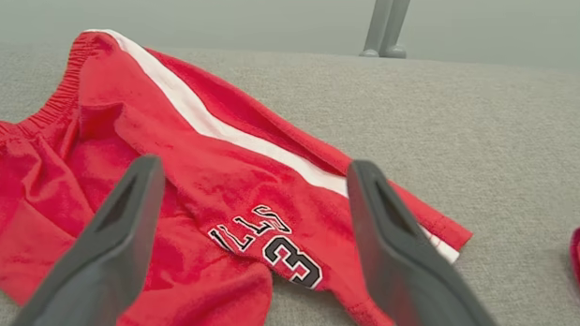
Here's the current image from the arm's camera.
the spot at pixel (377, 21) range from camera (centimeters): 76.3
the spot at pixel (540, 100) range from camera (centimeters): 44.4
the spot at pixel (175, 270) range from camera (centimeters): 20.8
